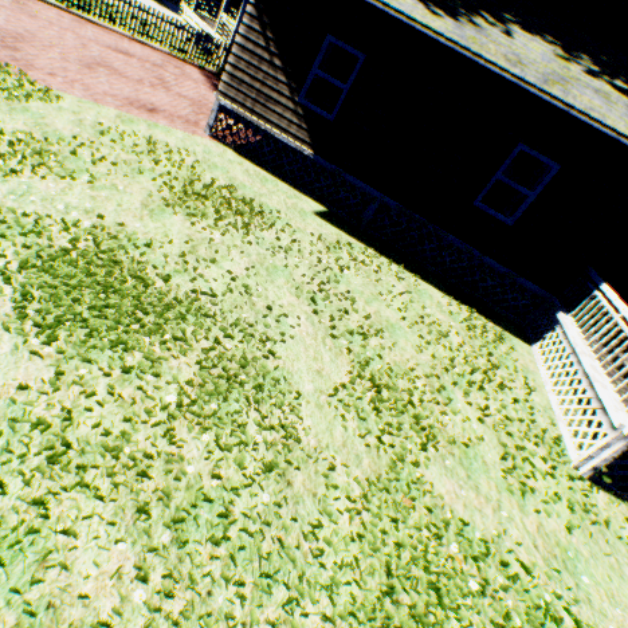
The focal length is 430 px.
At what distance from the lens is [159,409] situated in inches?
167

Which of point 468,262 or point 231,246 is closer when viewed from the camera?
point 231,246

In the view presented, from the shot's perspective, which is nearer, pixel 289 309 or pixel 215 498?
pixel 215 498

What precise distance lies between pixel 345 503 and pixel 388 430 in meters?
1.46

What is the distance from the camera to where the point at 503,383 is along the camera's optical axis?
28.2ft

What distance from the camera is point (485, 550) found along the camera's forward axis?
510 cm

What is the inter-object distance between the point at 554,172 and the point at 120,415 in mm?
10177

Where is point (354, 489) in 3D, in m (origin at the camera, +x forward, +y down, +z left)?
(4.79, 1.88, -0.42)

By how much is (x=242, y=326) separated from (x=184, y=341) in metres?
0.99

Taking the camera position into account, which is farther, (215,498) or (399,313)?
(399,313)

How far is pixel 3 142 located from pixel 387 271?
308 inches

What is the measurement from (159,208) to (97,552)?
5.61 meters

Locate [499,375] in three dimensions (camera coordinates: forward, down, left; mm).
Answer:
(8693, 1151, -3525)

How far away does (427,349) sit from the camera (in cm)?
806

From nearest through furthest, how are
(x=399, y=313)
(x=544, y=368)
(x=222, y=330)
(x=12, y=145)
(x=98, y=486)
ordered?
(x=98, y=486) → (x=222, y=330) → (x=12, y=145) → (x=399, y=313) → (x=544, y=368)

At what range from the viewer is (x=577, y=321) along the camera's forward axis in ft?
35.0

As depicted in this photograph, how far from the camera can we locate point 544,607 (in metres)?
4.89

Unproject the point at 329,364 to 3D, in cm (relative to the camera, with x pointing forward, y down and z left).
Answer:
(628, 71, -20)

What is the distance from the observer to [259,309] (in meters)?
6.45

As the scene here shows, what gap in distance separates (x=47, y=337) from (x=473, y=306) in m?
9.64

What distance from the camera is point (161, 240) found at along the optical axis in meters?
6.53

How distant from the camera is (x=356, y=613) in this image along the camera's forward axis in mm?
3701

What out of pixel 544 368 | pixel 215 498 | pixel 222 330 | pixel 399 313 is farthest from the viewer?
pixel 544 368
